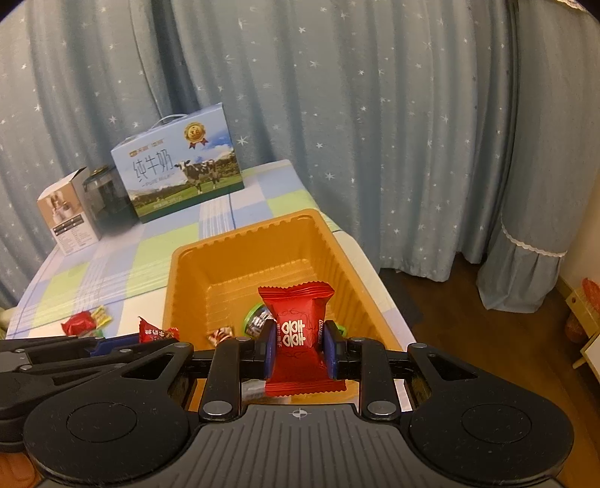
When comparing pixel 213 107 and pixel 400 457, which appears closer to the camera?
pixel 400 457

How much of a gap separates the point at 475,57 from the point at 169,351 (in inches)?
43.04

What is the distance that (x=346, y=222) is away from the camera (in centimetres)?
102.1

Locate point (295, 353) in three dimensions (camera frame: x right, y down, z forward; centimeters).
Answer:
(-0.2, 4.4, 12.6)

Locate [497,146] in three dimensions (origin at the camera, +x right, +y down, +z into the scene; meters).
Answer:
(0.814, -0.467, 0.880)

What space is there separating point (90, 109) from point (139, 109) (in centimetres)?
22.9

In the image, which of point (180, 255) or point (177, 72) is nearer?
point (180, 255)

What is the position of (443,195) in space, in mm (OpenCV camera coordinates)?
(570, -256, 998)

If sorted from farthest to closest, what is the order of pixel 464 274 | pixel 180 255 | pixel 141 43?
1. pixel 464 274
2. pixel 141 43
3. pixel 180 255

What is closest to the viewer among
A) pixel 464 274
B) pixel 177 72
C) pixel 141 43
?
pixel 141 43

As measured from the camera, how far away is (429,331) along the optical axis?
43.14 inches

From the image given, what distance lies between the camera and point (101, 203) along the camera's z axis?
54.7 cm

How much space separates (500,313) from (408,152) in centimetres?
85.9

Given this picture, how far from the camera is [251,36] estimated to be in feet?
1.879

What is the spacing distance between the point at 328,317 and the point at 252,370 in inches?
9.72

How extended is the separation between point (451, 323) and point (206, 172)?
3.707 feet

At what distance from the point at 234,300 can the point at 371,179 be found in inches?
31.70

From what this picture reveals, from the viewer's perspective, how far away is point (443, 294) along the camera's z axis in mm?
1222

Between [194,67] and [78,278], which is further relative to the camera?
[194,67]

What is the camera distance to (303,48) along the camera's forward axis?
24.52 inches

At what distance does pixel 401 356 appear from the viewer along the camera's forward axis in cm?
8.7

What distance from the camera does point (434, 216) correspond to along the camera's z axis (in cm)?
107.2

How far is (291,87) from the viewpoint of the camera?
701mm
